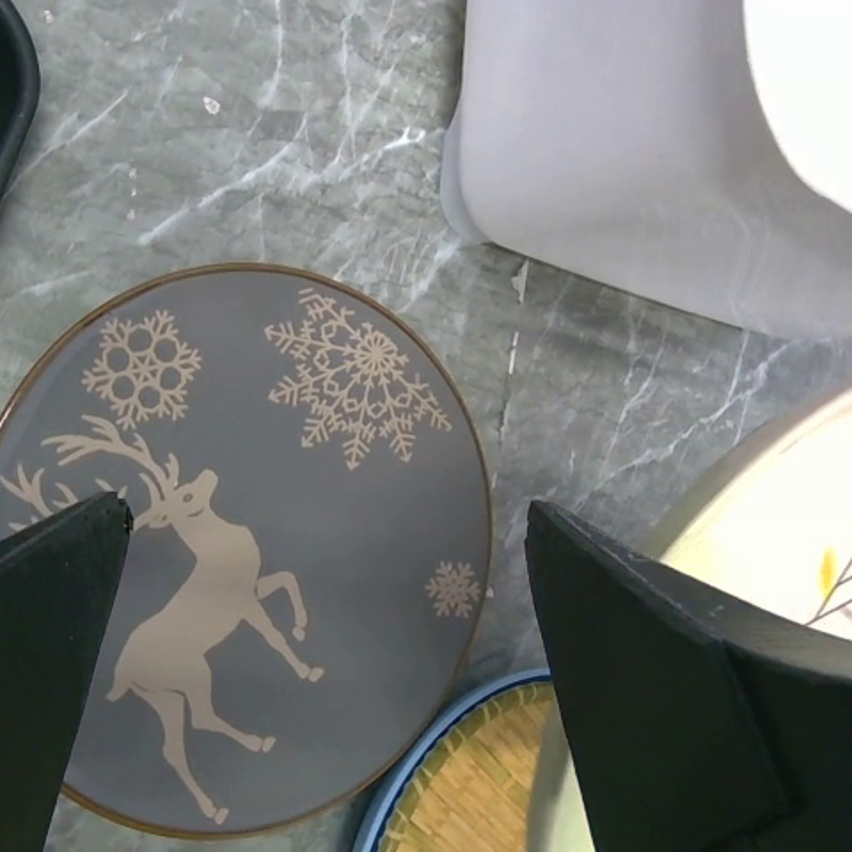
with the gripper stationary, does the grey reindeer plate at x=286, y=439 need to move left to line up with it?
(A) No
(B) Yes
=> (A) No
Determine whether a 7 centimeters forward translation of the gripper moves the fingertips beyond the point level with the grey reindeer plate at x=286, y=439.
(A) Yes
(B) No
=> (B) No
